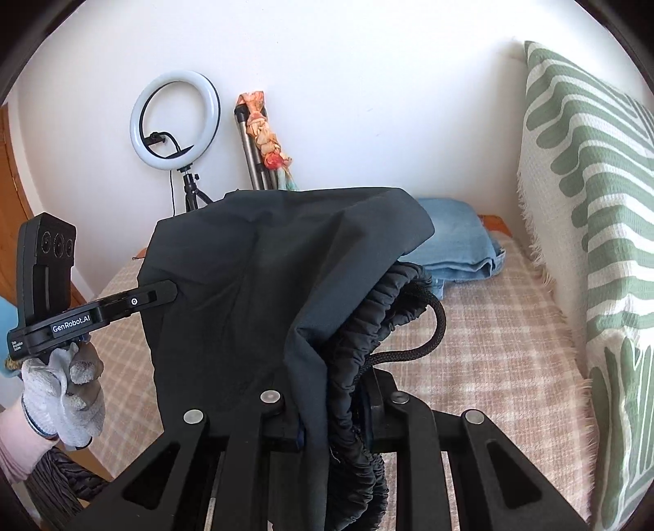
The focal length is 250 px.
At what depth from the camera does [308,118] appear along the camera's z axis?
0.43m

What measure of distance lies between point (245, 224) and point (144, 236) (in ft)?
2.95

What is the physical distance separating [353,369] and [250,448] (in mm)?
40

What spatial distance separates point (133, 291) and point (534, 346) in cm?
42.0

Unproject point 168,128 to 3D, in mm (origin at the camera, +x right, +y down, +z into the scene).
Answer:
(-419, -400, 456)

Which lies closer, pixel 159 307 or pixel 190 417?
pixel 190 417

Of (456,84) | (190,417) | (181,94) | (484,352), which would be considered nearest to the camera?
(190,417)

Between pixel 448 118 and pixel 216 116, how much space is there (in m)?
0.48

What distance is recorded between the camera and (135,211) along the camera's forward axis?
68.6 centimetres

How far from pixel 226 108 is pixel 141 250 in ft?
2.40

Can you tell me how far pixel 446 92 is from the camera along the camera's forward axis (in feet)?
1.10

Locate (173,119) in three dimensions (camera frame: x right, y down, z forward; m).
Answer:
(-0.397, -0.415, 0.440)

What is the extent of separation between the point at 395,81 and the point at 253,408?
0.52m

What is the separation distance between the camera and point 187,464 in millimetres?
43

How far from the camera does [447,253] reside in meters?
0.32

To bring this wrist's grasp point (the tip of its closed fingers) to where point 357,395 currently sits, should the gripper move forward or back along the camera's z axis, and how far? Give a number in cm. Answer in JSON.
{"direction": "back", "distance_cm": 4.7}

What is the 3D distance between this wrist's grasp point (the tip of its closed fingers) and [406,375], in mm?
166

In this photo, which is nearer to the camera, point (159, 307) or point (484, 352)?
point (159, 307)

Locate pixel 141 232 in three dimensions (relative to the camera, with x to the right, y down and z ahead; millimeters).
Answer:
(-727, -196, 752)

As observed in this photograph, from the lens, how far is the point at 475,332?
0.904ft

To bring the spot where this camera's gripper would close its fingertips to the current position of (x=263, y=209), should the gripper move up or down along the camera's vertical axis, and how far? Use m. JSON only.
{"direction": "up", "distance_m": 0.087}

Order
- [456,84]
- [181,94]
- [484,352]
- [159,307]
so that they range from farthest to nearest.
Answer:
[181,94] → [456,84] → [484,352] → [159,307]

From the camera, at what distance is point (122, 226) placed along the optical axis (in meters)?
0.75

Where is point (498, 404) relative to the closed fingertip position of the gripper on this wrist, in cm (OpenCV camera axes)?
(17.6, 9.3, 7.0)

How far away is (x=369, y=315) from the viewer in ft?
0.26

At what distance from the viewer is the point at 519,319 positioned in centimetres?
26.9

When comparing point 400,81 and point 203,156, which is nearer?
point 400,81
